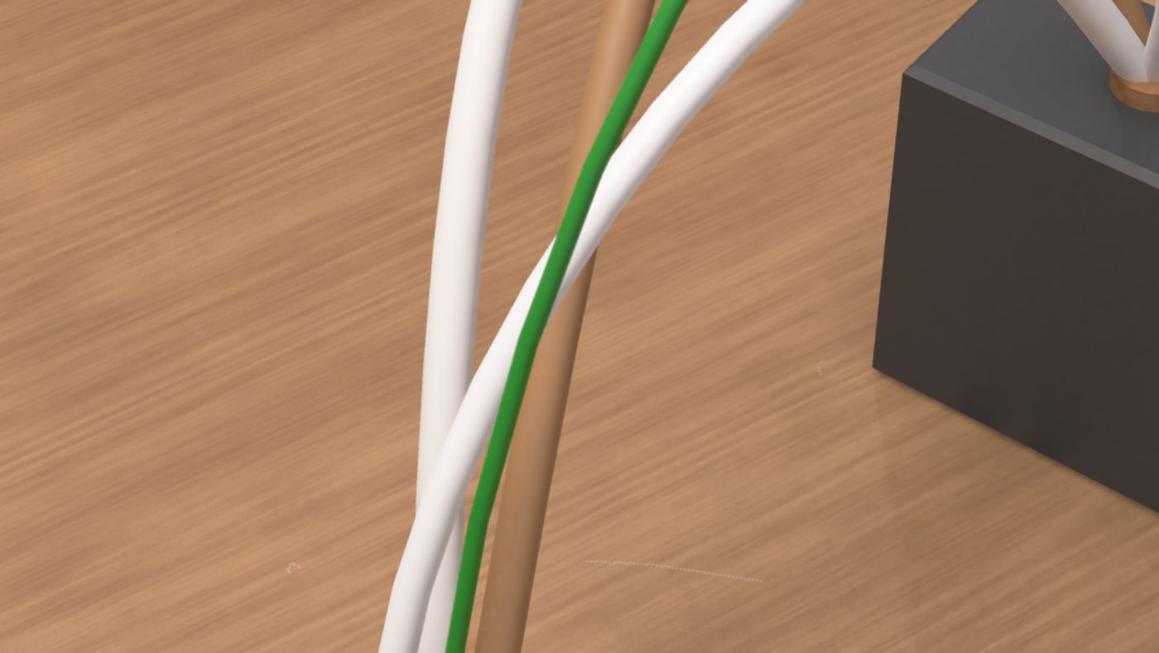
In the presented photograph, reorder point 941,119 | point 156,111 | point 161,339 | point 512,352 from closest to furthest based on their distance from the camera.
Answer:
point 512,352 → point 941,119 → point 161,339 → point 156,111

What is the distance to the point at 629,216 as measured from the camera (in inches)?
29.36

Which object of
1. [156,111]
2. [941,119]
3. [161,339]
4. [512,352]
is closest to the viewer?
[512,352]

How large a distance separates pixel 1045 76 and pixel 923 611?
0.125m

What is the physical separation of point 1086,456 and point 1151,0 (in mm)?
189

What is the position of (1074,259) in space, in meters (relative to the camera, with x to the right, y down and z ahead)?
(0.111, -0.015, 0.638)

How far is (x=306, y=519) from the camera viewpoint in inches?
26.41

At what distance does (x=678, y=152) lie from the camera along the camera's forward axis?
0.764m

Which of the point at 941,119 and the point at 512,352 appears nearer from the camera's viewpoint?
the point at 512,352

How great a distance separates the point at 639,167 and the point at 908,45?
1.136ft

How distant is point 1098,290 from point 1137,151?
38 millimetres

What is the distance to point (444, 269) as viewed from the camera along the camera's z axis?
0.491 meters

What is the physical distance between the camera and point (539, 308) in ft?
1.430

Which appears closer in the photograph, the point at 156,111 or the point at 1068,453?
the point at 1068,453

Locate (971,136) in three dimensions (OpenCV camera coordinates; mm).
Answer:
(88, -43, 635)

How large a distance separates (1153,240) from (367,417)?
197 mm

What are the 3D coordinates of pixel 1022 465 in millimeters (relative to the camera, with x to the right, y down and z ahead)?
(107, 33, 683)

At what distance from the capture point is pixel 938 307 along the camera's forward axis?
67.5 centimetres

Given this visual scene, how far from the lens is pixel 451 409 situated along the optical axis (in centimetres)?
49.5

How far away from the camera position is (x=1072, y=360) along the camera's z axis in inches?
25.88

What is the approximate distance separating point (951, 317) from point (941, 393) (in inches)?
1.02

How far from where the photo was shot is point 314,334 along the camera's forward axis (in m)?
0.715

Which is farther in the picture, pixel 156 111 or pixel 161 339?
pixel 156 111
